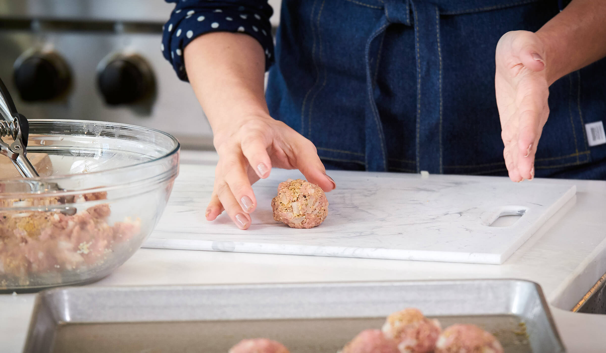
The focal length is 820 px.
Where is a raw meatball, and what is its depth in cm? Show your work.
Position in the image: (300, 204)
Endpoints: (273, 198), (328, 210)
Apparent size = √((328 - 273)² + (210 - 198)²) = 56 px
True size ≈ 4.9 cm
Distance = focal length · true size / apparent size = 820 · 4.9 / 56 = 71.8 cm
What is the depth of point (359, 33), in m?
0.953
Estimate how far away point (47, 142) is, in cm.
71.2
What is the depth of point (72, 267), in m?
0.600
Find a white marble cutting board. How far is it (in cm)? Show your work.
Position in the image: (370, 216)
Endpoints: (158, 225), (573, 195)
Apparent size = √((573 - 158)² + (225 - 195)²) = 416 px
True size ≈ 37.3 cm
Distance = focal length · true size / apparent size = 820 · 37.3 / 416 = 73.5 cm
